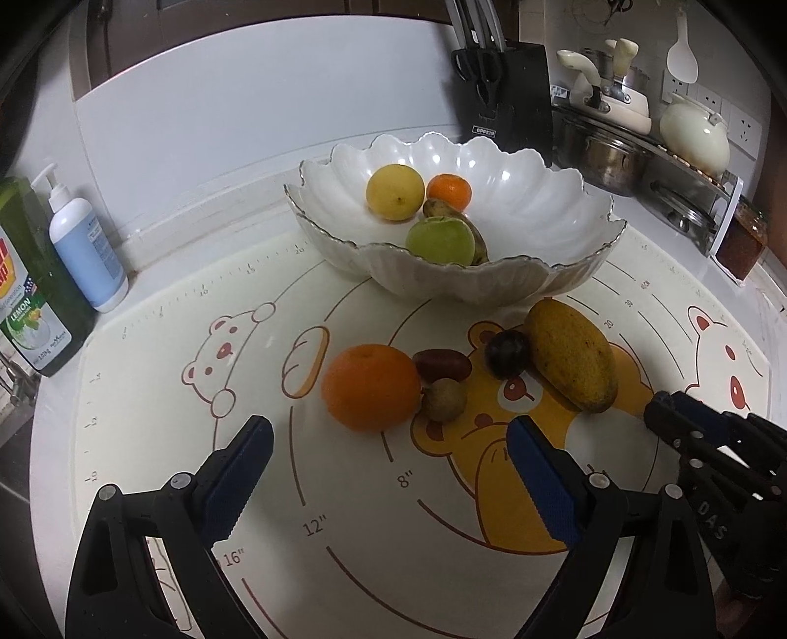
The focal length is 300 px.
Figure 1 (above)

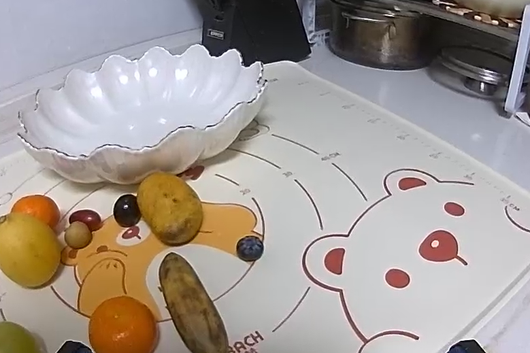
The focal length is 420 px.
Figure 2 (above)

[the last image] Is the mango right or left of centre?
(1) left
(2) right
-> 1
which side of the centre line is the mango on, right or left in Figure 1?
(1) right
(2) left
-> 1
